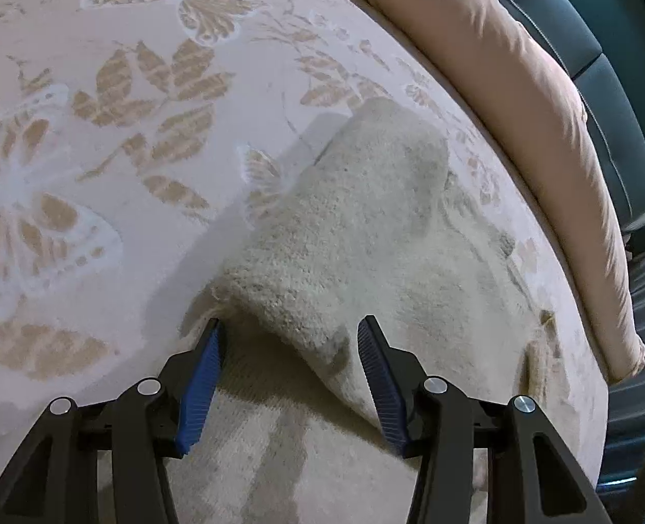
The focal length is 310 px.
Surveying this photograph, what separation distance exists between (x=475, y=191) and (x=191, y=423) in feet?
1.211

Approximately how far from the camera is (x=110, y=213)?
0.111 meters

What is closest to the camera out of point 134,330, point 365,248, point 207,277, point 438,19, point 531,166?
point 134,330

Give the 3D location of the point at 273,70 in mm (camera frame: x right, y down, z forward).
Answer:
(-34, -141, 201)

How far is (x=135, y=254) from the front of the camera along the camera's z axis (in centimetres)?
11.4

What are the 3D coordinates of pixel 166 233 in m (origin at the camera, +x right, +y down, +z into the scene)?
(-0.067, -0.012, 0.124)

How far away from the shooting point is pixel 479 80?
0.440 m

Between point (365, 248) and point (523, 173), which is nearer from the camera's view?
point (365, 248)

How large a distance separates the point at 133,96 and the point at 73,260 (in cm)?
9.5

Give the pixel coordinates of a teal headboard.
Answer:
(598,32)

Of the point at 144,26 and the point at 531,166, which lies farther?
the point at 531,166

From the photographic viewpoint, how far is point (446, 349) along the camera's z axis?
192 millimetres

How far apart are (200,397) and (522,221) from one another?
50.8 cm

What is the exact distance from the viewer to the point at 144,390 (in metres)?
0.068

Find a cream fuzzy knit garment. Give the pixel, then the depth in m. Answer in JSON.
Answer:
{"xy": [358, 221], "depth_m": 0.148}

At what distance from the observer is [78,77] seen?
11.0cm

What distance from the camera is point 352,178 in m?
0.151

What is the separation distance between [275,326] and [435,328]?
123mm

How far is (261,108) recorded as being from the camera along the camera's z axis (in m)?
0.181

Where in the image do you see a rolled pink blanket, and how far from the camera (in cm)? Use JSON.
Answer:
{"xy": [521, 73], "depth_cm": 39.8}
